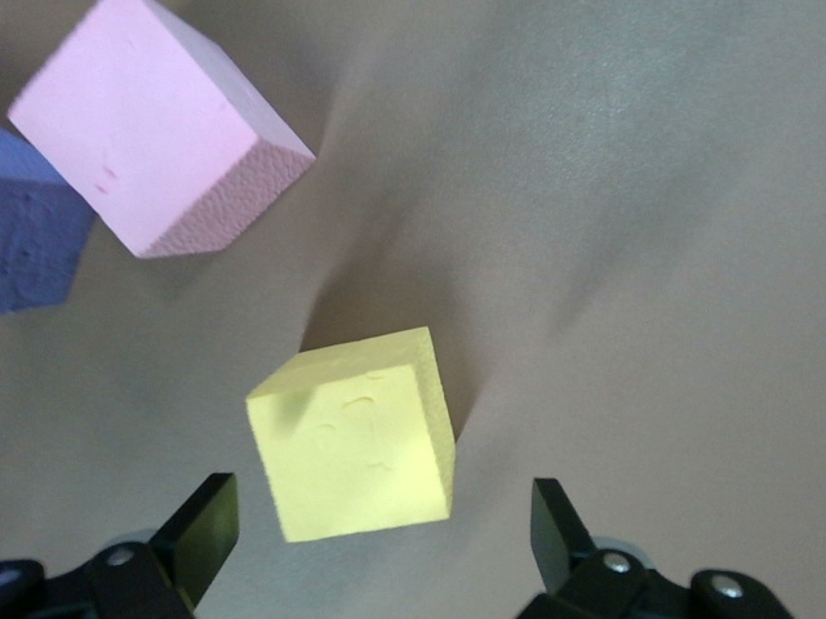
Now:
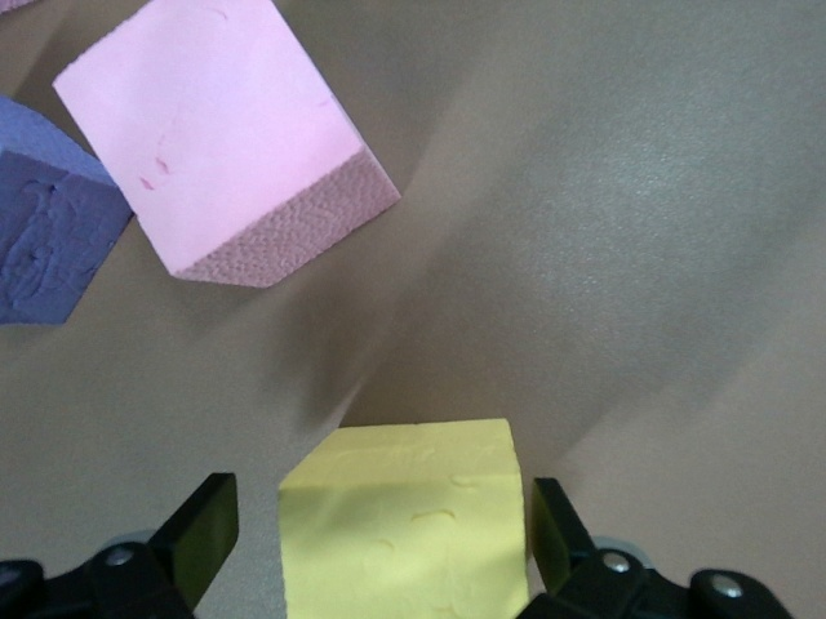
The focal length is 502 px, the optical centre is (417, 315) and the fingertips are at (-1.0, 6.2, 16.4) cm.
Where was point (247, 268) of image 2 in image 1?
[197, 240]
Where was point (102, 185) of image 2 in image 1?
[67, 187]
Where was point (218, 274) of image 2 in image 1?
[174, 248]
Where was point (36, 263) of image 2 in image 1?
[31, 258]
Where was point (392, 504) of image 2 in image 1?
[328, 399]
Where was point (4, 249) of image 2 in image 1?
[2, 252]
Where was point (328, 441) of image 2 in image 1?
[288, 364]
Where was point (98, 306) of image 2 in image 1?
[88, 284]
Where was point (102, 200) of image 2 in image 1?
[70, 199]
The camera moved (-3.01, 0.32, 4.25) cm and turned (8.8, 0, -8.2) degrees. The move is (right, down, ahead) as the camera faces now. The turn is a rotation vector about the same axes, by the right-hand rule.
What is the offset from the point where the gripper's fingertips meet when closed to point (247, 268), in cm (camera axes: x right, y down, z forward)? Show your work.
In image 1: (197, 240)
Lens distortion: small
Without the rotation = (197, 240) rotated by (-8.8, 0, 8.2) degrees = (208, 287)
Disparity in x = 208 - 247 = -39 px
Pixels from centre = 208 - 417 = -209 px
Depth = (focal length · move right - pixels from centre · move ahead) / disparity = (502 · (-3.01) - (-209) · 4.25) / (-39) = (-1511.02 - (-888.25)) / (-39) = -622.77 / (-39) = 16.0 cm
Right of the camera = (x - centre x) · depth / focal length = (247 - 417) · 16.0 / 502 = -5.4 cm
Down from the camera = (y - centre y) · depth / focal length = (268 - 315) · 16.0 / 502 = -1.5 cm
From the fingertips = (right, down, depth) - fingertips = (-5.4, -1.5, 16.0) - (-1.0, 6.2, 16.4) = (-4.4, -7.7, -0.4) cm
Between the fingers? no
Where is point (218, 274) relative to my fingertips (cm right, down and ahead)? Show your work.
In image 1: (174, 248)
Lens distortion: small
Without the rotation = (174, 248) rotated by (-8.8, 0, 8.2) degrees = (184, 292)
Disparity in x = 184 - 218 = -34 px
Pixels from centre = 184 - 417 = -233 px
Depth = (focal length · move right - pixels from centre · move ahead) / disparity = (502 · (-3.01) - (-233) · 4.25) / (-34) = (-1511.02 - (-990.25)) / (-34) = -520.77 / (-34) = 15.3 cm
Right of the camera = (x - centre x) · depth / focal length = (218 - 417) · 15.3 / 502 = -6.1 cm
Down from the camera = (y - centre y) · depth / focal length = (274 - 315) · 15.3 / 502 = -1.2 cm
From the fingertips = (right, down, depth) - fingertips = (-6.1, -1.2, 15.3) - (-1.0, 6.2, 16.4) = (-5.1, -7.4, -1.1) cm
Between the fingers? no
